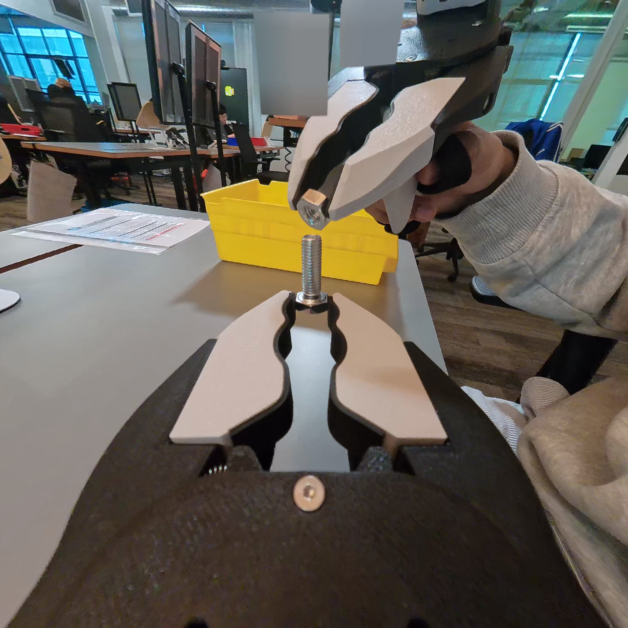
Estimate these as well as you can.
the depth at the hex nut near (313, 211)?

4.8 inches

Please estimate how far the yellow bin near (271, 234) lies from the hex nut near (313, 211).

11.2 inches

Is the bolt near (311, 268) nearer to the camera than the grey table near (102, 340), or the other way round?

the bolt

Between the bolt near (311, 268) and the point at (496, 179), what's the distance?

7.0 inches

Estimate how far from the lens the point at (202, 96) is.

44.8 inches

distance from camera to the yellow bin near (271, 234)?

15.4 inches

camera to the point at (180, 133) distance pls

101.7 inches

